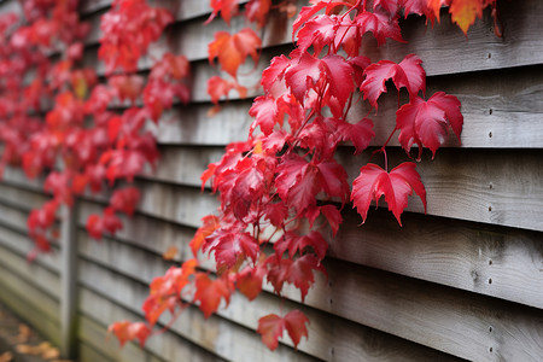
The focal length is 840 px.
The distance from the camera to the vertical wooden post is 426 cm.
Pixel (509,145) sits 232 cm from the camera.
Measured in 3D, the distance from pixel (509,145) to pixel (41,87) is 299 cm.
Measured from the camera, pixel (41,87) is 458 cm away.
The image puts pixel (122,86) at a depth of 358 cm.
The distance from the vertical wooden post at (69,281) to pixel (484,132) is 259 cm.
